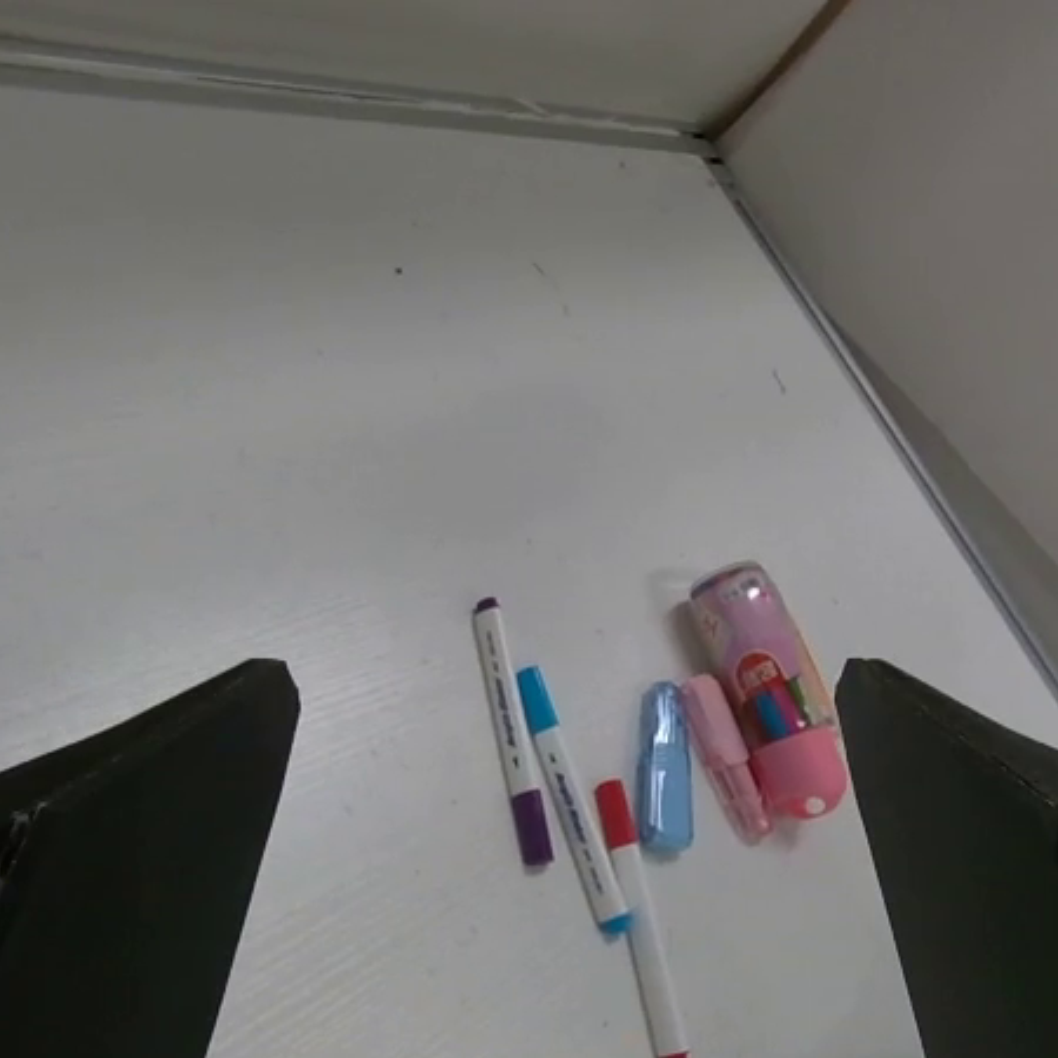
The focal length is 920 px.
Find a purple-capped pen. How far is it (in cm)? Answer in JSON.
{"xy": [511, 730], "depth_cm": 40.9}
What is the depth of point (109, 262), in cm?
41.0
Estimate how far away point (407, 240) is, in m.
0.53
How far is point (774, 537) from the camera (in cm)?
58.6
